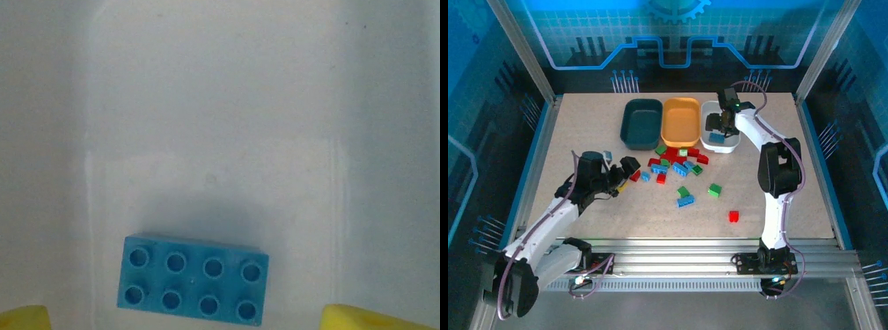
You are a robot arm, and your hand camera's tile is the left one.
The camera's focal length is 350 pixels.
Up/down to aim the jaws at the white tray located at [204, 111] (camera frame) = up
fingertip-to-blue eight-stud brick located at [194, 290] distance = 5.9cm
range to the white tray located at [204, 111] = 17.2cm
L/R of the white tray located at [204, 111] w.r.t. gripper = right
